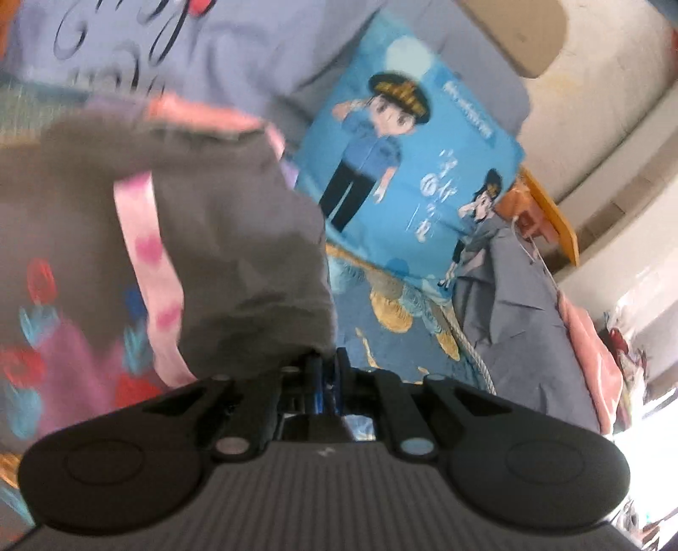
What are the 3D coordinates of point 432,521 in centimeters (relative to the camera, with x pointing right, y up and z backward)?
(1.8, -4.1, -3.9)

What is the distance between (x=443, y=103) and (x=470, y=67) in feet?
0.546

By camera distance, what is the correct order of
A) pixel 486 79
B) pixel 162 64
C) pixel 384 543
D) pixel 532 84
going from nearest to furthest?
pixel 384 543
pixel 162 64
pixel 486 79
pixel 532 84

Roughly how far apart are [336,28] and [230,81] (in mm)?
183

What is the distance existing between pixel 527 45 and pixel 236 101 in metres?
0.612

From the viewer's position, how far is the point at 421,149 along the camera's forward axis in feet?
1.400

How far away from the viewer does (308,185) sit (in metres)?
0.411

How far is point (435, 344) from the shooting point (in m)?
0.462

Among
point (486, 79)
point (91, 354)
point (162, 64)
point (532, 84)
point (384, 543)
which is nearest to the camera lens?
point (384, 543)

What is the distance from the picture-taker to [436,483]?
48 millimetres

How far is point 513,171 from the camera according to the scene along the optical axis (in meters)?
0.552

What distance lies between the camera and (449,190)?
0.478m

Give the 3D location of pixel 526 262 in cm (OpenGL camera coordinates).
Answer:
(39.2, 2.4, -52.6)

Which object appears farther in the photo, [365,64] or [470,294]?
[470,294]

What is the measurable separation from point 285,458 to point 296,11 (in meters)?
0.524

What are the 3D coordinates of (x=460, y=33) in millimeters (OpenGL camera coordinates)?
(249, 445, -416)

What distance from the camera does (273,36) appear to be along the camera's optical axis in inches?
14.57

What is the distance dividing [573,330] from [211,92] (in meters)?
0.721

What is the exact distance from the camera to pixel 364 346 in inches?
13.75

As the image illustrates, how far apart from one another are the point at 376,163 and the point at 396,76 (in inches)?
5.53

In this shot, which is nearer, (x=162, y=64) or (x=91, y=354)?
(x=91, y=354)

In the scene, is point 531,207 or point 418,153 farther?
point 531,207

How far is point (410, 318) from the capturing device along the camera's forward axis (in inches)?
17.99
